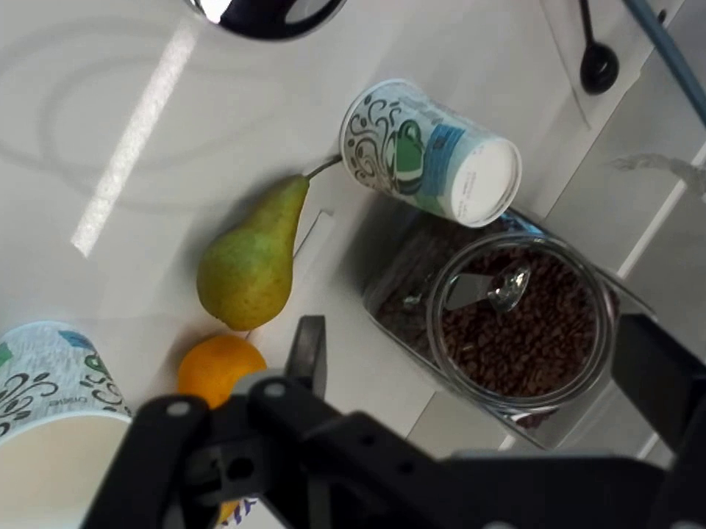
<question>What's the camera depth reading for the upside-down paper cup at pixel (431,151)? Tell me briefly.</question>
<answer>336 millimeters, roughly.</answer>
<question>Along the viewing direction, how far away is the pear at pixel (251,265)? Tell me briefly.</question>
<answer>Around 348 millimeters.</answer>
<question>I want to know how far the shiny silver spoon at pixel (510,288) is from the camera. Tell me briefly.</question>
<answer>It's 439 millimeters away.</answer>
<question>need distance the upside-down paper cup at pixel (431,151) to the pear at pixel (251,265)
Tell me briefly.</question>
<answer>I get 134 millimeters.</answer>
<question>Pixel (143,461) vs pixel (499,438), which is nearer the lens? Tell me briefly.</question>
<answer>Should be pixel (143,461).</answer>
<question>Depth-wise, pixel (349,305) or pixel (511,251): which comes first? Tell me briefly.</question>
<answer>Pixel (511,251).</answer>
<question>camera to pixel (422,303) distance pls
Tell me briefly.</question>
<answer>It's 387 millimeters away.</answer>
